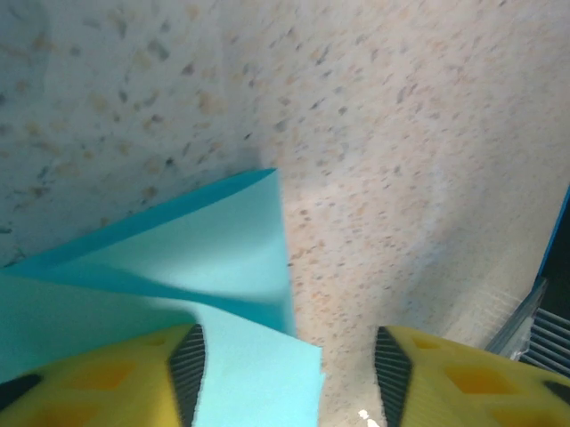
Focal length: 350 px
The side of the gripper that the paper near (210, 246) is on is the left.
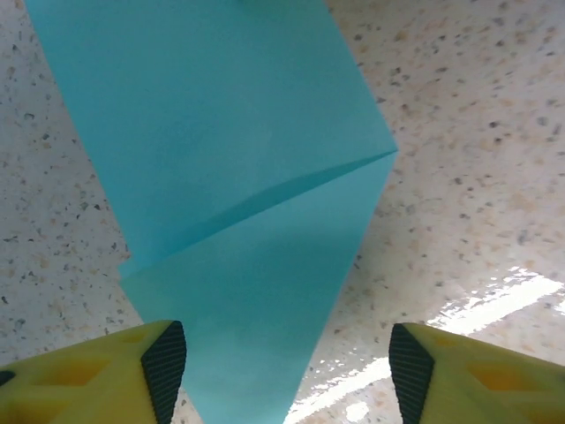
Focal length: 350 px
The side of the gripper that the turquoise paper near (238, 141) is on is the left.
